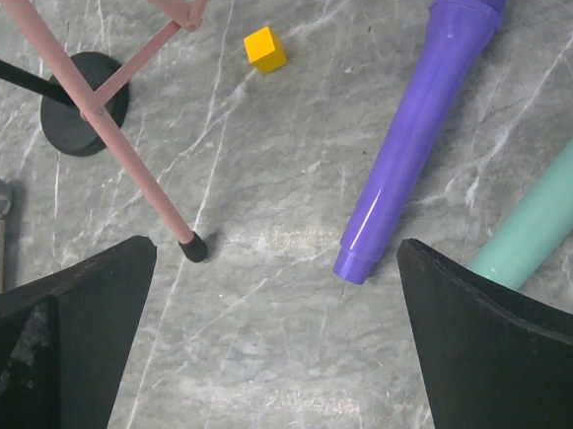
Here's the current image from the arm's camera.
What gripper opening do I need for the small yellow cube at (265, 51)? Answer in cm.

3.0 cm.

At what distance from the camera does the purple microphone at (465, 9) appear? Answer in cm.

27.8 cm.

